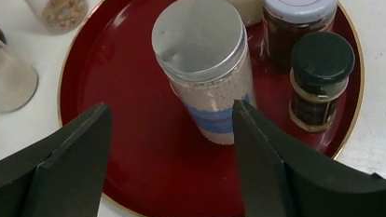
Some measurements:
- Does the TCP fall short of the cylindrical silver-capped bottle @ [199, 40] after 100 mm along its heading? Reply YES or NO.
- NO
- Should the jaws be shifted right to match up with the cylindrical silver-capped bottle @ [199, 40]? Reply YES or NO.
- YES
